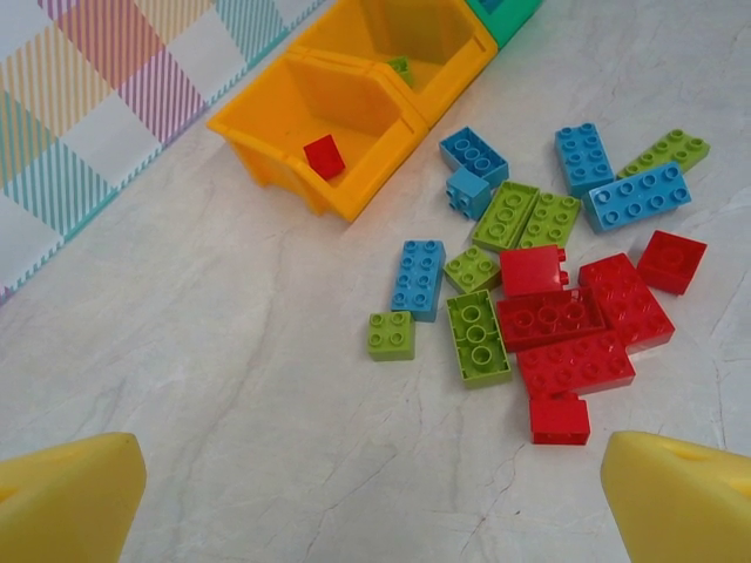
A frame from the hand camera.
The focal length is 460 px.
Prompt: Which would be the incorrect pick if the instruction was 'take the one on the right in this view', the small blue lego seen at (424, 257) or the glossy red brick seen at (669, 264)?
Response: the small blue lego

Prompt: A curtain drawn sideways across the camera's view hides the glossy red brick seen at (669, 264) sooner than the lime green lego seen at (481, 351). Was it drawn from the right or left?
Response: right

